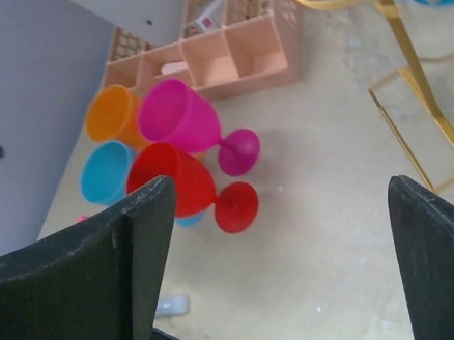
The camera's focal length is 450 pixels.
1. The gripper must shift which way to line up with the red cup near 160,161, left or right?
left
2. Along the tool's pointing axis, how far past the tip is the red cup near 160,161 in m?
0.236
